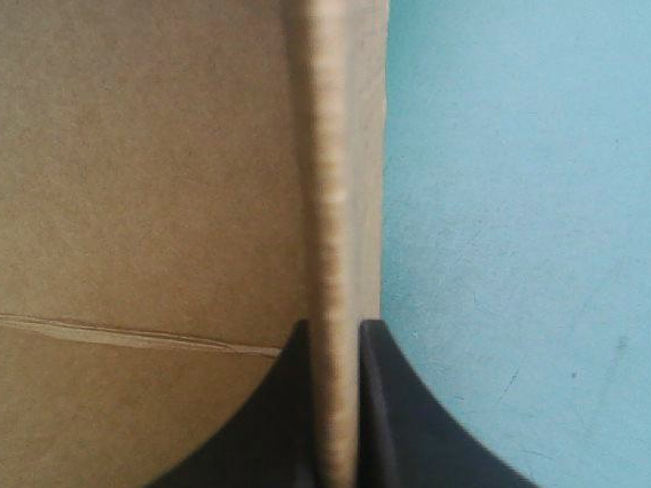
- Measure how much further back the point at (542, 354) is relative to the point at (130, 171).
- 20.8 cm.
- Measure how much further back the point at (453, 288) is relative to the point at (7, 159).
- 22.2 cm.
